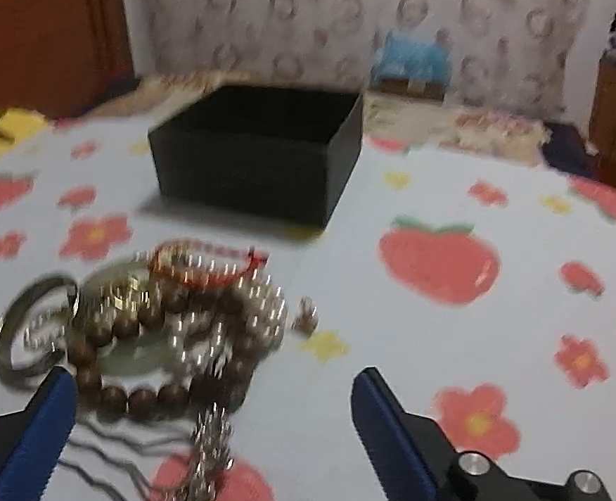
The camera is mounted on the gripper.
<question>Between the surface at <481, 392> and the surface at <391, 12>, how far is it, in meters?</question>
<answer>2.086 meters or so.</answer>
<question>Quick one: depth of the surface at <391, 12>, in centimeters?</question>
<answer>It's 185.3 centimeters away.</answer>
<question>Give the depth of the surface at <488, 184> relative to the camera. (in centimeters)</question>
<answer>The depth is 34.3 centimeters.</answer>
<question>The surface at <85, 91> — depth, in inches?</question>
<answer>Estimated at 46.3 inches.</answer>
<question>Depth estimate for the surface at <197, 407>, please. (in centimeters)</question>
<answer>I'd estimate 17.4 centimeters.</answer>
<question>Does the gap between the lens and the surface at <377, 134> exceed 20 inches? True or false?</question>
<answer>true</answer>
